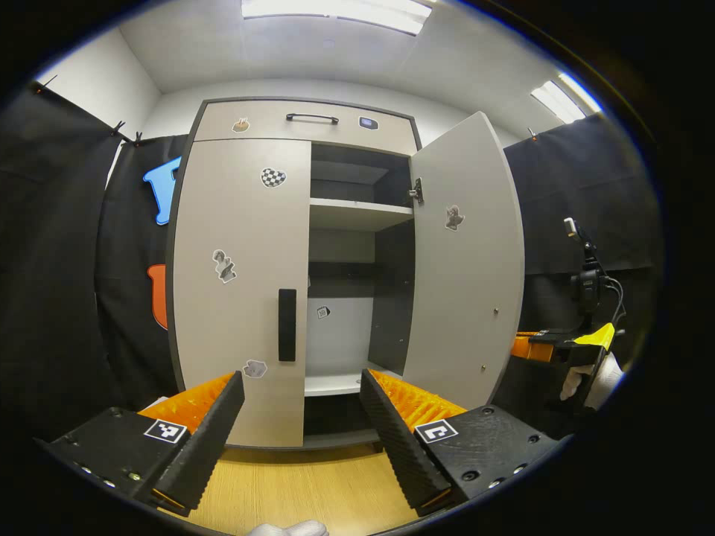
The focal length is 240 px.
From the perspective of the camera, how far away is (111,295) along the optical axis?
0.52 m

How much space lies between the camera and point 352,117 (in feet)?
1.48

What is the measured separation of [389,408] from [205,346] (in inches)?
14.93

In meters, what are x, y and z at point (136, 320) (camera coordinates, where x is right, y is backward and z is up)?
(-0.795, -0.575, -0.224)

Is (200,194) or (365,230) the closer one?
(200,194)

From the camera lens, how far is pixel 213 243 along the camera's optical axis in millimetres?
348

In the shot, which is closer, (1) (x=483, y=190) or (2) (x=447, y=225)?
(1) (x=483, y=190)

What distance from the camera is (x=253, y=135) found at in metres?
0.37

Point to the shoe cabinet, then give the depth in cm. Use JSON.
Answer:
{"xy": [299, 120], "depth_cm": 40.7}

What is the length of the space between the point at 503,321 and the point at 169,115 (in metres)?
1.89

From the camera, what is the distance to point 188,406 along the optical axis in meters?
0.07

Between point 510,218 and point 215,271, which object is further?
point 215,271

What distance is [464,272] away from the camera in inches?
14.47

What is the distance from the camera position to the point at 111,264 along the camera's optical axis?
527mm

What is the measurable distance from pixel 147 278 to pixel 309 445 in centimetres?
82.5

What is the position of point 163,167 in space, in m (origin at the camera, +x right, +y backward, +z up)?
(-0.750, -0.641, 0.483)

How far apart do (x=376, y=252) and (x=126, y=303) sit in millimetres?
928

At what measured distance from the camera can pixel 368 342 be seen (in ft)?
2.43
